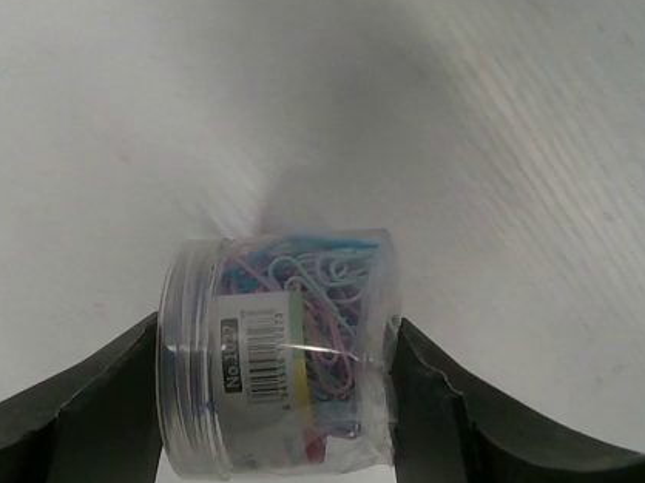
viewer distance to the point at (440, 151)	189mm
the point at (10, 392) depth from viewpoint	230mm
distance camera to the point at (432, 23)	181mm
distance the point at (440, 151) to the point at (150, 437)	120mm
